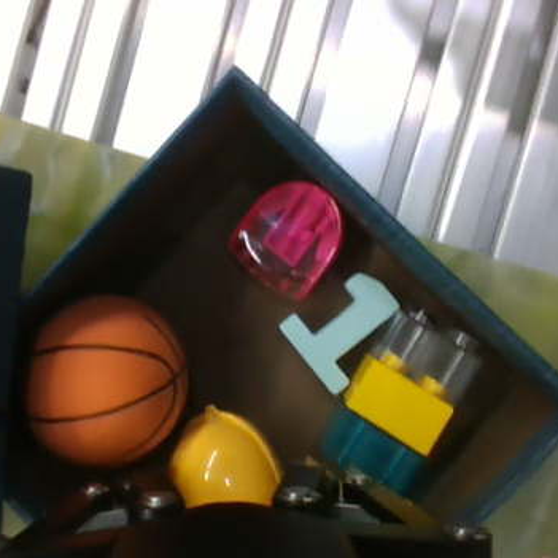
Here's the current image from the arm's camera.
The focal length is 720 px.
Operator: Seen from the camera, does reaching the orange basketball from its right put the hand between the yellow block at column 387, row 398 and the orange basketball? Return JSON.
Robot: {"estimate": "yes"}
Operator: Which way should I push the orange basketball to get it farther from the yellow block at column 387, row 398: right or left, from the camera's view? Return JSON.
Robot: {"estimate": "left"}
